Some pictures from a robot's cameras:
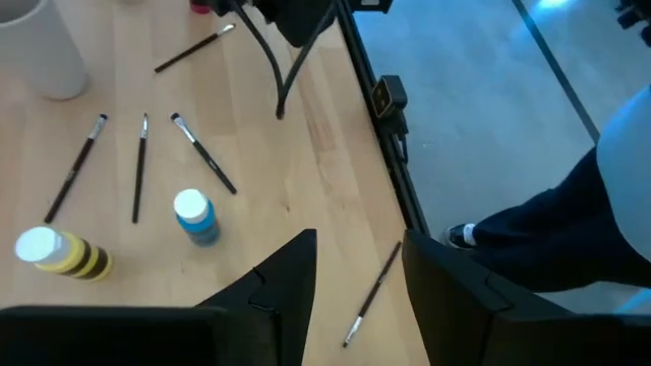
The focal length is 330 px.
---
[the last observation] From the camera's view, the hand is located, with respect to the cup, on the right.
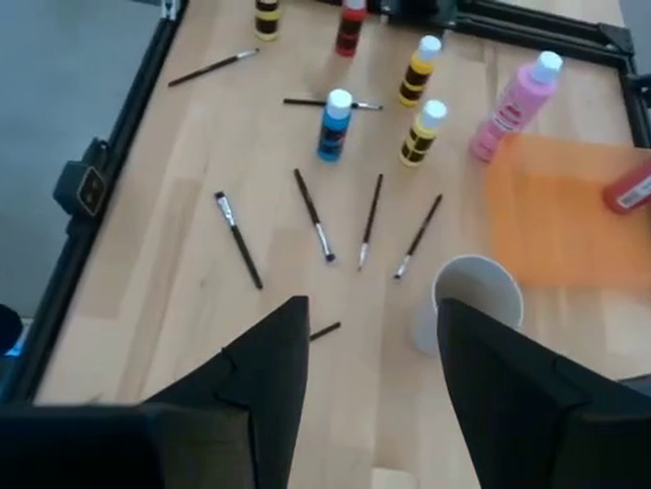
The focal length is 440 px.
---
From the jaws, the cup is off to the right as seen in the photo.
